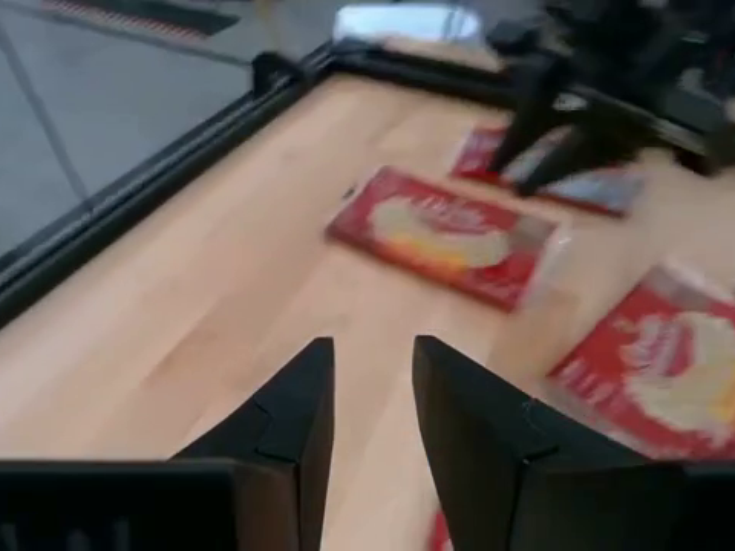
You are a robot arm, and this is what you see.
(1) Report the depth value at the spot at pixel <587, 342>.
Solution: It's 338 millimeters away.
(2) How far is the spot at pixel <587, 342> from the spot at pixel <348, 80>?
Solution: Straight line: 460 millimeters.
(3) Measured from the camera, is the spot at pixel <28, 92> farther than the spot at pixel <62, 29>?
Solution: no
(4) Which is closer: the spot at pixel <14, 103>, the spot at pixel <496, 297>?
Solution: The spot at pixel <496, 297> is nearer.
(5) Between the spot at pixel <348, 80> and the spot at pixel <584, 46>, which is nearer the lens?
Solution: The spot at pixel <584, 46> sits closer.
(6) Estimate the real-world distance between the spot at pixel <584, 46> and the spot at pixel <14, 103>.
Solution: Best guess: 2877 millimeters.
